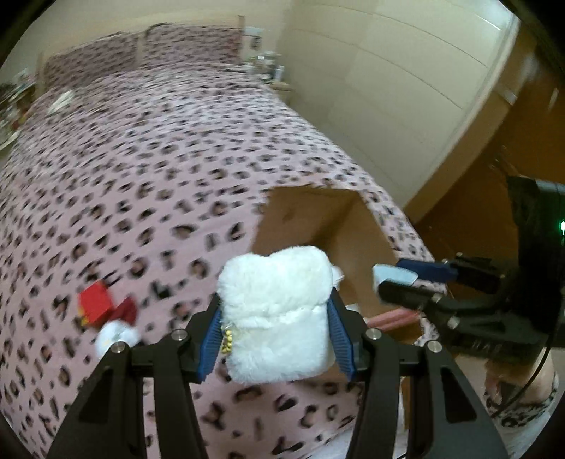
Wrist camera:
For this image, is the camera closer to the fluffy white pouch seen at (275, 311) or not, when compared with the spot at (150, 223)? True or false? true
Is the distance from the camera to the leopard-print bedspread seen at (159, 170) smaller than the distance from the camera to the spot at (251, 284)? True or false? false
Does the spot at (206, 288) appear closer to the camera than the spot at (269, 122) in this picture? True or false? true
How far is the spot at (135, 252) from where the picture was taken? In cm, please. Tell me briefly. Approximately 31.7 centimetres.
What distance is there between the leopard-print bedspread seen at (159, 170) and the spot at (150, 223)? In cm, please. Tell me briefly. 15.8 centimetres
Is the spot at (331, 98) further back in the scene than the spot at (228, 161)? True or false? true
